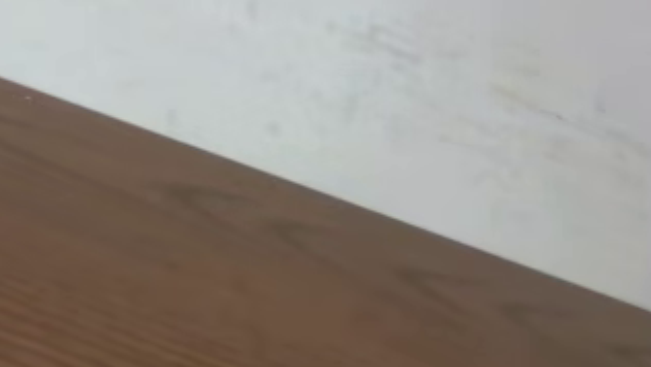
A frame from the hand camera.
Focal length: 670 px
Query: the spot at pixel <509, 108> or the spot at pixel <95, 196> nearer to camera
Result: the spot at pixel <95, 196>
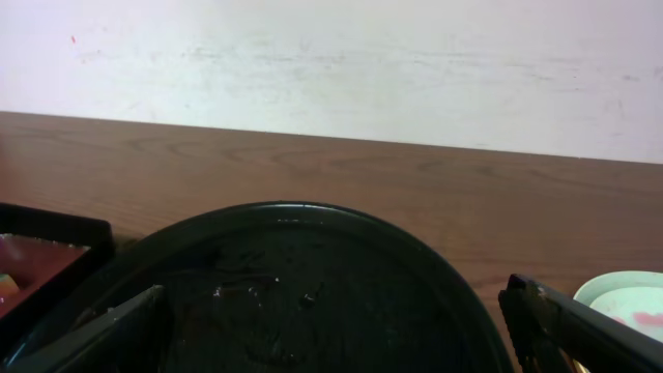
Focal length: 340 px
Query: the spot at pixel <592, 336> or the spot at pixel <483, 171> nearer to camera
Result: the spot at pixel <592, 336>
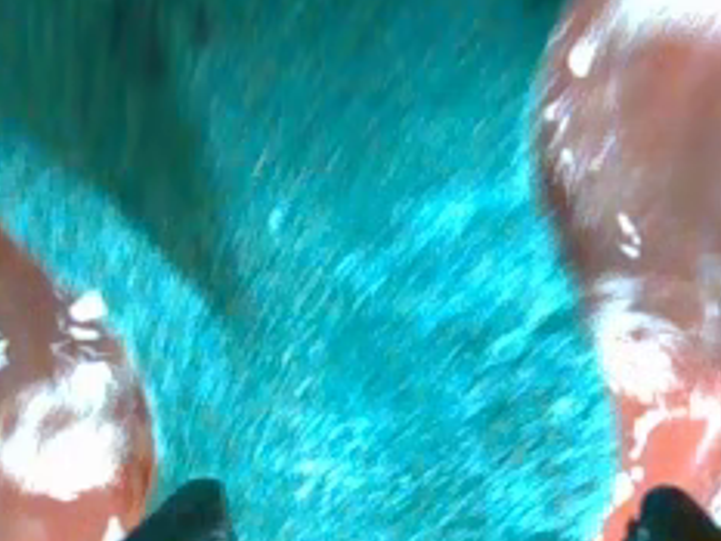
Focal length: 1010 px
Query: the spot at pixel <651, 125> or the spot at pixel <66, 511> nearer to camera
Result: the spot at pixel <651, 125>
